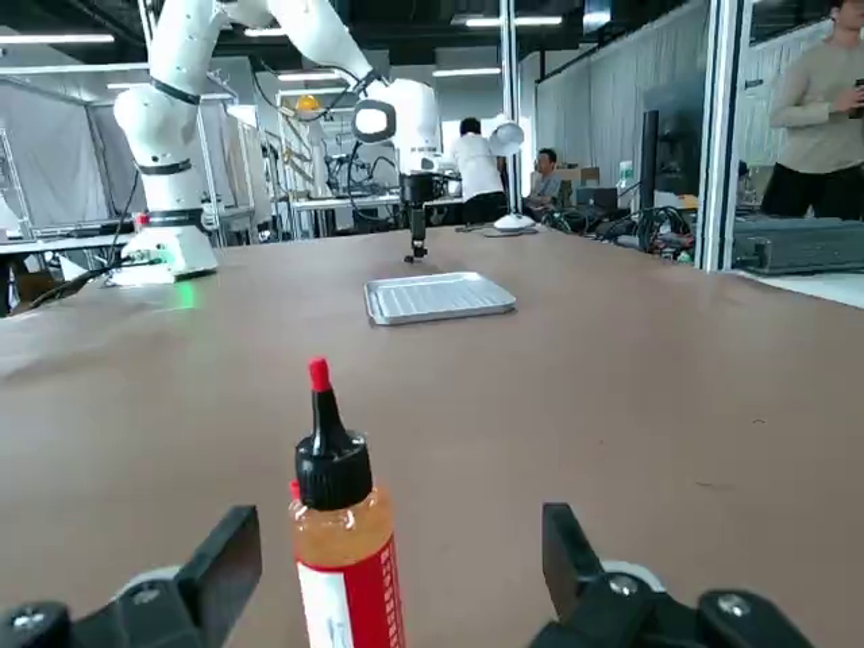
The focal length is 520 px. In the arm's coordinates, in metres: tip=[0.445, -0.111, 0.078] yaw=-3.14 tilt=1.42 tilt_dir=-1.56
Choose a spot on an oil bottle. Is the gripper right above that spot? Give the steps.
Oil bottle: at (340, 547)
Where the gripper would land: below the image
Error right in the image ≈ -0.020 m
Error up in the image ≈ -0.005 m, after correcting for the viewing angle (in raw pixels, the point is above the landing spot)
Image right, in the arm's axes = (cos(yaw), sin(yaw)) = (cos(-3.14), sin(-3.14)) = (-1.000, -0.002)
Image up, in the arm's axes = (-sin(yaw), cos(yaw)) = (0.002, -1.000)
Move = error right · image right + error up · image up = -0.020 · (-1.000, -0.002) + (-0.005) · (0.002, -1.000) = (0.020, 0.005) m
New position = tip + move = (0.445, -0.111) + (0.020, 0.005) = (0.465, -0.106) m
Distance to move = √(0.020² + 0.005²) = 0.021 m
Lined up (within 0.02 m)? 0.021 ≥ 0.02, so no
